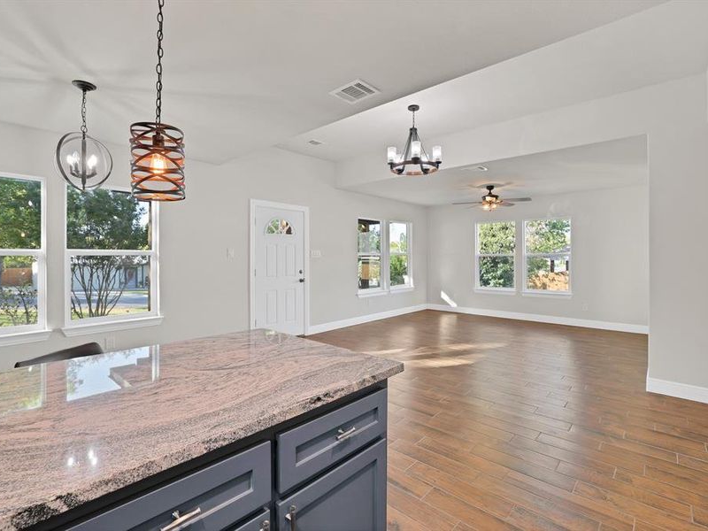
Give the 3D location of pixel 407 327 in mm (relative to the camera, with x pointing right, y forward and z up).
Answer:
(978, 6808, -1122)

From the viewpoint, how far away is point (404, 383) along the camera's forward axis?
3.82 metres

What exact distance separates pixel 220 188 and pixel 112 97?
2110 mm

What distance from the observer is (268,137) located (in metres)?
3.78

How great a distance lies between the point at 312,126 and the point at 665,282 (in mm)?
3539

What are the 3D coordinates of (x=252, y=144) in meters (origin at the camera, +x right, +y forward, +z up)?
(-1.08, 4.01, 1.29)

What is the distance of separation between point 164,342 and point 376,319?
4056 mm

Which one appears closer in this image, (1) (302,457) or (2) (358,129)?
(1) (302,457)

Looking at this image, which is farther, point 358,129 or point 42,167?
point 358,129

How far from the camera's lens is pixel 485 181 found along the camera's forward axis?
5.93m

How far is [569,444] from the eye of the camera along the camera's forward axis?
2.57 meters

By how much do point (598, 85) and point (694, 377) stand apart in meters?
2.79

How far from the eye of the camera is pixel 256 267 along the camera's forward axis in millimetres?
5379

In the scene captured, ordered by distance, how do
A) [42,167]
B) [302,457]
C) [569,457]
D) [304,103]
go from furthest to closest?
[42,167] > [304,103] > [569,457] > [302,457]

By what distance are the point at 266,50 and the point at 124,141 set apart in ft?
8.28

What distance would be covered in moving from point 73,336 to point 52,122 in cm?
206

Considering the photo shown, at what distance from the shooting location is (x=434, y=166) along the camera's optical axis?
4.19m

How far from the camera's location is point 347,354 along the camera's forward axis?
164 cm

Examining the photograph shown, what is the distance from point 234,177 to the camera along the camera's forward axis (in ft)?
16.8

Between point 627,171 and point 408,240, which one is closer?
point 627,171

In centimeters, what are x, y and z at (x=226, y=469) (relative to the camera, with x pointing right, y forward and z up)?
(-32, 93, -51)

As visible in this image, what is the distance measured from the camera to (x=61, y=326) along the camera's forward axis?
148 inches

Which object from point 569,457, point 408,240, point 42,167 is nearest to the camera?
point 569,457
